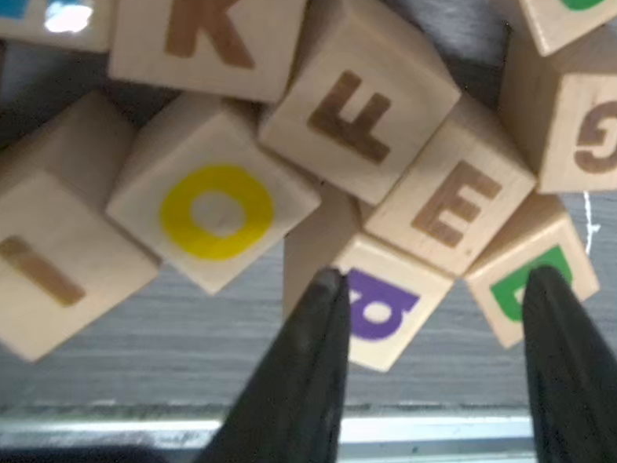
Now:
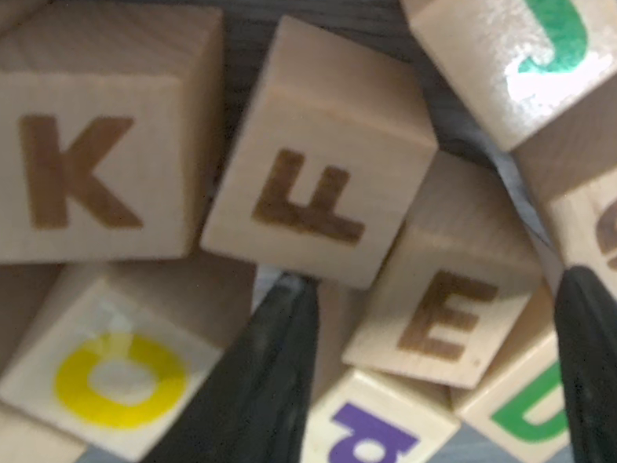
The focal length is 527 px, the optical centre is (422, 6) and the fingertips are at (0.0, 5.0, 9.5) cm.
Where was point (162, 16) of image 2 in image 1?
out of view
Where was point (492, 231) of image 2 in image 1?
[503, 142]
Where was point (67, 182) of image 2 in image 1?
[203, 16]
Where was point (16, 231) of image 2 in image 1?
[147, 54]
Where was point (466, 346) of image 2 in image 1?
[464, 235]
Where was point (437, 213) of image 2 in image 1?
[466, 116]
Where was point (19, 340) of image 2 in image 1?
[126, 159]
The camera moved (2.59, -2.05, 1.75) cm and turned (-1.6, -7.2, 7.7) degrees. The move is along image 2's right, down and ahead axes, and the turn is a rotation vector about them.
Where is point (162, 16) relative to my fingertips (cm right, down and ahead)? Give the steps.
Match in image 1: out of view, so can't triangulate
Estimated depth ≈ 9.3 cm
Right of the camera = (x - centre x) · depth / focal length = (162 - 422) · 9.3 / 527 = -4.6 cm
Down from the camera = (y - centre y) · depth / focal length = (16 - 6) · 9.3 / 527 = 0.2 cm
Offset = (right, down, depth) - fingertips = (-4.6, 0.2, 9.3) - (0.0, 5.0, 9.5) = (-4.6, -4.8, -0.2) cm
Between the fingers? no
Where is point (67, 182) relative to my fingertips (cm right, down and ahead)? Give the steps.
Match in image 1: (203, 16)
Lens distortion: small
With the camera's turn undone = (203, 16) rotated by (1.6, 7.2, -7.7) degrees = (279, 25)
Shift in x = 279 - 67 = 212 px
Pixels from centre = 279 - 422 = -143 px
Depth = (focal length · move right - pixels from centre · move ahead) / shift = (527 · 2.59 - (-143) · 1.75) / 212 = (1364.93 - (-250.25)) / 212 = 1615.18 / 212 = 7.6 cm
Right of the camera = (x - centre x) · depth / focal length = (67 - 422) · 7.6 / 527 = -5.1 cm
Down from the camera = (y - centre y) · depth / focal length = (182 - 6) · 7.6 / 527 = 2.5 cm
Offset = (right, down, depth) - fingertips = (-5.1, 2.5, 7.6) - (0.0, 5.0, 9.5) = (-5.1, -2.5, -1.9) cm
Between the fingers? no
